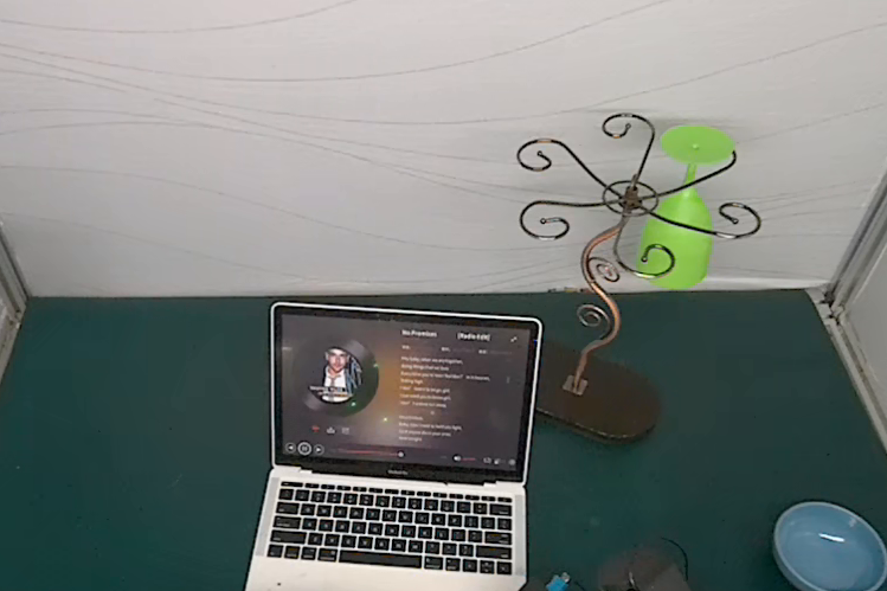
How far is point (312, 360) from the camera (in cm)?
99.4
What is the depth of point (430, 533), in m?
0.99
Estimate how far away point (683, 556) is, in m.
0.76
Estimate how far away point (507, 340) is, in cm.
97.3
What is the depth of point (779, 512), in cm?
97.5
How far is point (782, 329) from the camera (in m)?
1.22
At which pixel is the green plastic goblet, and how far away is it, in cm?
(679, 230), 86.2 cm
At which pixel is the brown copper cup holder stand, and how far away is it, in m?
(584, 387), 1.116 m
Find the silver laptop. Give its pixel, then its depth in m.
(402, 471), 1.034 m
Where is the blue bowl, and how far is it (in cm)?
(830, 551), 97.5 cm
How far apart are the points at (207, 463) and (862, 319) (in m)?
0.95
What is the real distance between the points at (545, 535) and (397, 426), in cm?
21.0
